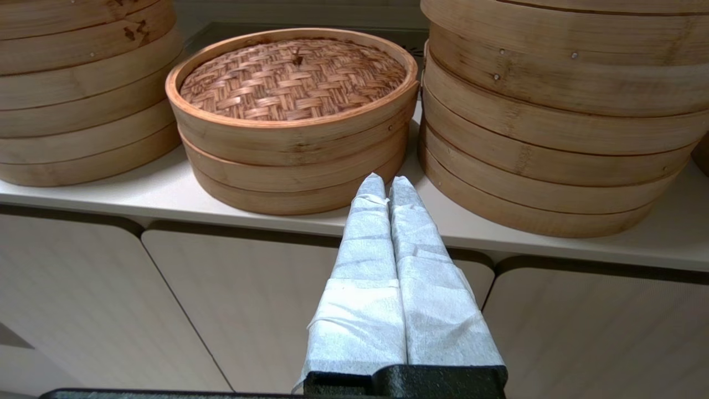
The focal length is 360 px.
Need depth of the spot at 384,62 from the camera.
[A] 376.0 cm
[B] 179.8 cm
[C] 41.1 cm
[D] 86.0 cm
C

